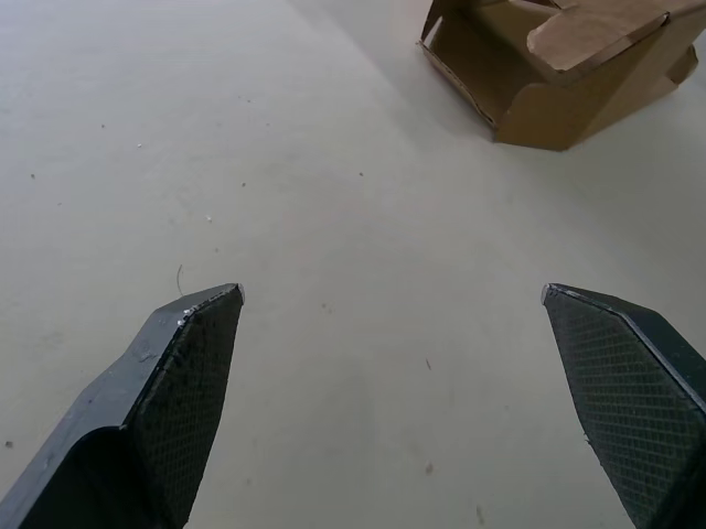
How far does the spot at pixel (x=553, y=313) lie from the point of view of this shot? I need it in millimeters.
100
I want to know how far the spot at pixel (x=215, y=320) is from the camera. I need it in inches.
3.3
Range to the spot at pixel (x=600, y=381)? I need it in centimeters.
8.1
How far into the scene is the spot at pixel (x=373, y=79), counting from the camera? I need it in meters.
0.217
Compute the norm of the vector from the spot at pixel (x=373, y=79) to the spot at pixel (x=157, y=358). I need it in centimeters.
18.9
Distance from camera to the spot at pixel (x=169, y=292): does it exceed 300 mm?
nope
